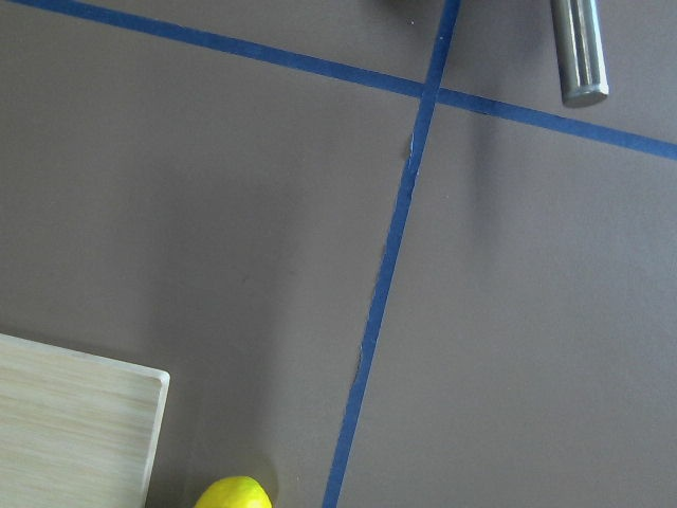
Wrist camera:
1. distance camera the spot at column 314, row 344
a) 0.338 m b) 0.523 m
a
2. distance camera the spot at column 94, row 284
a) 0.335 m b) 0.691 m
a
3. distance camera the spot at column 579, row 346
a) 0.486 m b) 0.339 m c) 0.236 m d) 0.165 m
b
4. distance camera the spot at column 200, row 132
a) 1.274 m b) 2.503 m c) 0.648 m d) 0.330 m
d
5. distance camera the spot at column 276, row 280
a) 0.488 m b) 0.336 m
b
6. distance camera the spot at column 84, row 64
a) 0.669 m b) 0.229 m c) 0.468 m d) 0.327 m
d
